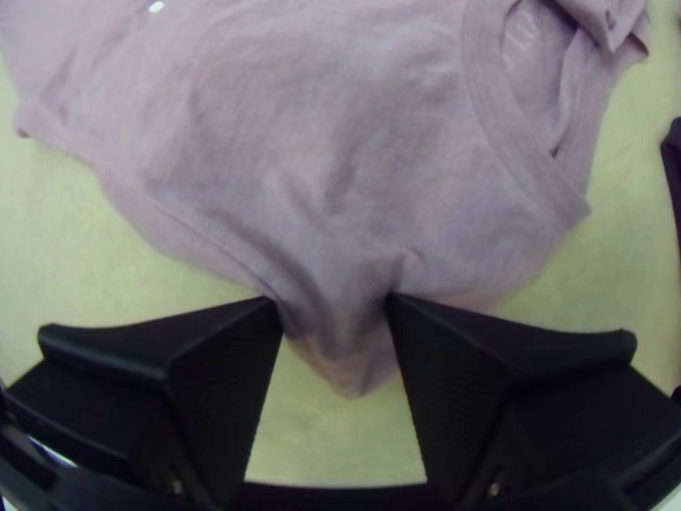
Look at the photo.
**Question:** the point at column 332, row 471 vs the point at column 298, row 329, which is further away
**Answer:** the point at column 332, row 471

**Question:** Quick one: depth of the point at column 273, row 431?
**Answer:** roughly 0.137 m

**Question:** Okay, the point at column 415, row 187 versus the point at column 357, row 393: which one's closer to the camera?
**Answer:** the point at column 415, row 187

**Question:** Give me the depth of the point at column 522, row 273.
**Answer:** roughly 0.116 m

**Question:** Report the depth value at the point at column 277, row 79.
**Answer:** roughly 0.104 m

